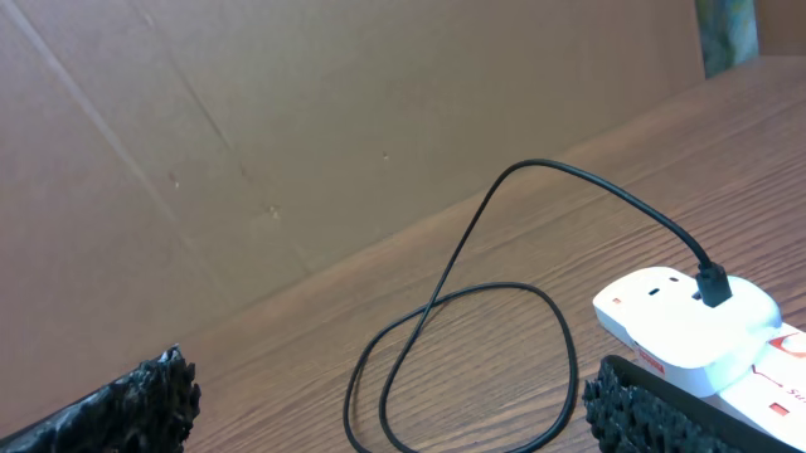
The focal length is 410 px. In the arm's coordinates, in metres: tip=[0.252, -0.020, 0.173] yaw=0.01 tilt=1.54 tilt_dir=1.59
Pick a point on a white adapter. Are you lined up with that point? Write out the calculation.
White adapter: at (698, 344)
Spot straight below the gripper: below the image
Offset right in the image ≈ 0.105 m
Offset up in the image ≈ 0.092 m
Image right, in the arm's axes = (cos(yaw), sin(yaw)) = (cos(0.01), sin(0.01)) = (1.000, 0.010)
Image up, in the arm's axes = (-sin(yaw), cos(yaw)) = (-0.010, 1.000)
Move = offset right × image right + offset up × image up = 0.105 × (1.000, 0.010) + 0.092 × (-0.010, 1.000) = (0.104, 0.093) m
Target = tip + move = (0.252, -0.020) + (0.104, 0.093) = (0.356, 0.073) m
Length of the move = √(0.104² + 0.093²) = 0.140 m
Lined up (within 0.02 m)? 0.140 ≥ 0.02, so no
